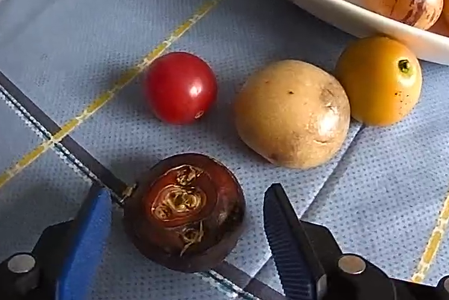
Prompt: If crop_x is updated from the red tomato at 179,87's center x to the yellow fruit at 378,80's center x, does the crop move toward the right or left?
Response: Right

Prompt: If someone who confuses left with right were asked to point at the object on the left here, which would they point at, the dark brown fruit at 184,219 or the yellow fruit at 378,80?
Response: The yellow fruit

Prompt: If a spotlight crossed the photo starting at the left edge, would it light the tan fruit at 292,113 after or before lighting the centre?
Response: After

Prompt: Filling the blank in 'the dark brown fruit at 184,219 is to the ___ of the tan fruit at 292,113', which word makes it true, left or right?
Response: Left

Prompt: If a horizontal line swept up the image from its bottom edge, which would it touch first, the tan fruit at 292,113 or the dark brown fruit at 184,219?
Response: The dark brown fruit

